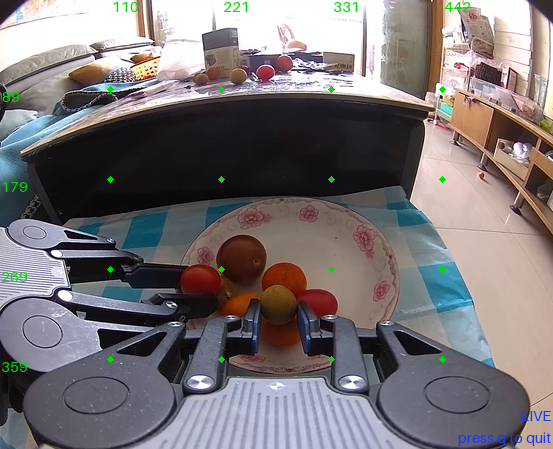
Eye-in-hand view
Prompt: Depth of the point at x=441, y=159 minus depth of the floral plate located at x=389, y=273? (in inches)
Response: Relative to the floral plate located at x=389, y=273, the point at x=441, y=159 is further back by 39.1 inches.

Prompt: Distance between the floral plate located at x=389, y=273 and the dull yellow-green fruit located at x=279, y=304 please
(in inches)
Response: Between the floral plate located at x=389, y=273 and the dull yellow-green fruit located at x=279, y=304, the distance is 4.1 inches.

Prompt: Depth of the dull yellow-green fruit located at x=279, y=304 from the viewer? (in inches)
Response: The dull yellow-green fruit located at x=279, y=304 has a depth from the camera of 5.3 inches.

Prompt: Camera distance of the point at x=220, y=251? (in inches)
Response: The point at x=220, y=251 lies at roughly 8.3 inches from the camera.

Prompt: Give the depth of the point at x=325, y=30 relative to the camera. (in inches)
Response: From the look of it, the point at x=325, y=30 is 77.8 inches from the camera.

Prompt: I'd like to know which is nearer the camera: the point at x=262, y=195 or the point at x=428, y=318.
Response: Between the point at x=428, y=318 and the point at x=262, y=195, the nearer to the camera turns out to be the point at x=428, y=318.

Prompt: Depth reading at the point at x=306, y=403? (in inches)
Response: Measured from the camera, the point at x=306, y=403 is 1.7 inches away.

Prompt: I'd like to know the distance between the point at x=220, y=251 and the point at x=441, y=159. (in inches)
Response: Taking depth into account, the point at x=220, y=251 and the point at x=441, y=159 are 55.6 inches apart.

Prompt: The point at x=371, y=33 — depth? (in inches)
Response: The camera's distance to the point at x=371, y=33 comes out to 73.5 inches.

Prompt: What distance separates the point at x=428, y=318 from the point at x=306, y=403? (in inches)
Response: The real-world distance between the point at x=428, y=318 and the point at x=306, y=403 is approximately 7.5 inches.

